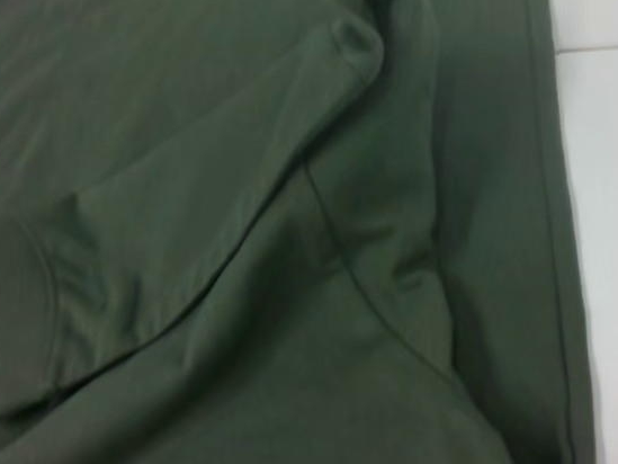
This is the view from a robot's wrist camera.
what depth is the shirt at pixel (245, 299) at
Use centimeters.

21.5 cm

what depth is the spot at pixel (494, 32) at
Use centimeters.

29.7 cm

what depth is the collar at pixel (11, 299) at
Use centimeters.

28.4 cm

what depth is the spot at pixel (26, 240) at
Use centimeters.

29.7 cm

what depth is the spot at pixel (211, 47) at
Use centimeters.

34.3 cm

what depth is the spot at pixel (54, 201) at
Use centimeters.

31.0 cm

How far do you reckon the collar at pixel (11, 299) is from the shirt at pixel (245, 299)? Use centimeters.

12.2 cm

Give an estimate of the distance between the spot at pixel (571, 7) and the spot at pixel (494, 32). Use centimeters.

3.4 cm

